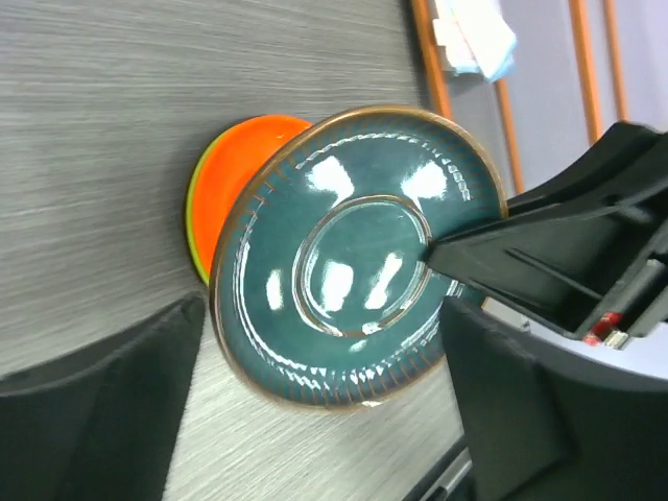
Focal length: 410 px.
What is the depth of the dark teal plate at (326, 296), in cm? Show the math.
Real size ≈ 12.8 cm
Edges: (315, 405), (394, 106)
Size in the image = sqrt((394 - 315)^2 + (405 - 106)^2) = 309 px
Depth = focal length * real size / size in the image = 410 * 12.8 / 309 = 17.0 cm
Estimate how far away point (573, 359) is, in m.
0.086
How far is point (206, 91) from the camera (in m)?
0.284
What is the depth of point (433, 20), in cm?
42.9
